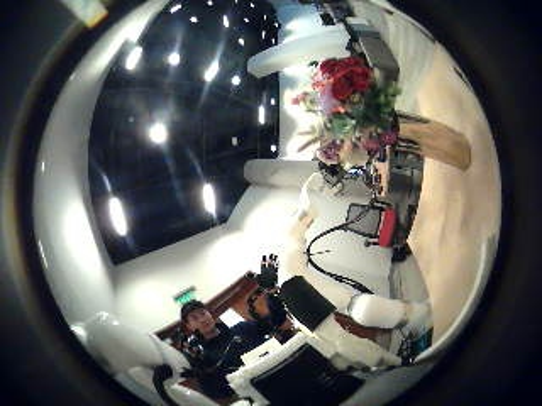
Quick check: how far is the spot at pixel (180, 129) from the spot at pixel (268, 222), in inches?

102.4 in or so.

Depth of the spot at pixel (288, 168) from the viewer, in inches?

Looks like 101.0 in.

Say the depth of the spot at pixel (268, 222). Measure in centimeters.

Depth: 266.4 cm.

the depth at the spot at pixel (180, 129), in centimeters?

Depth: 199.2 cm.

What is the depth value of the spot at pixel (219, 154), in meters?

Somewhere near 2.842 m.

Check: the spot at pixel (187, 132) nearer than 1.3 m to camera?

nope

